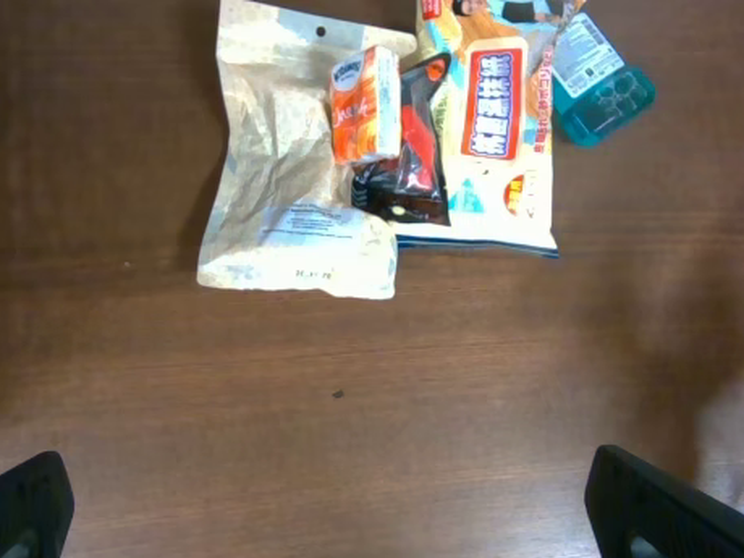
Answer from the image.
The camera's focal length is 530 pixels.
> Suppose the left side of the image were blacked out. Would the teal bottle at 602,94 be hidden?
no
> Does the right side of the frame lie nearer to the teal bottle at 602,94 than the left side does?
yes
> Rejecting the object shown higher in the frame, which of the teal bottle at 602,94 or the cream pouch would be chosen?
the cream pouch
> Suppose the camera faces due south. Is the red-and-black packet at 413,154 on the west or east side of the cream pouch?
west
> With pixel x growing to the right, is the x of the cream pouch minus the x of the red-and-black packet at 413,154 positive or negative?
negative
